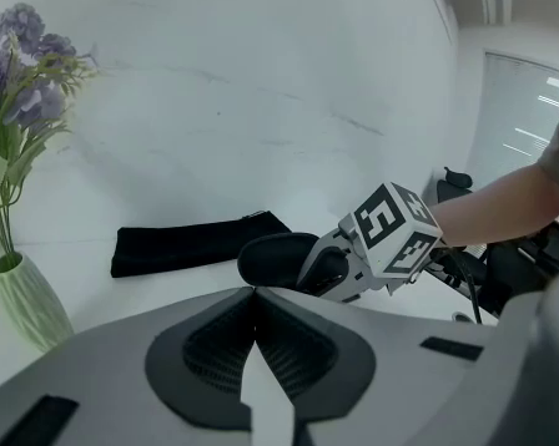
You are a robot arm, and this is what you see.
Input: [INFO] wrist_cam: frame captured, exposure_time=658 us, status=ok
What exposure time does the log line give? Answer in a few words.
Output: 658 us
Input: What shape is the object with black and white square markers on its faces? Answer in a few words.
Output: A cube
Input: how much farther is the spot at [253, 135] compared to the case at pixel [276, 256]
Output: Approximately 49mm.
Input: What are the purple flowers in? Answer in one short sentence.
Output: The purple flowers are in a pale green vase.
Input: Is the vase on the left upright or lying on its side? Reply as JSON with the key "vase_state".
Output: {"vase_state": "upright"}
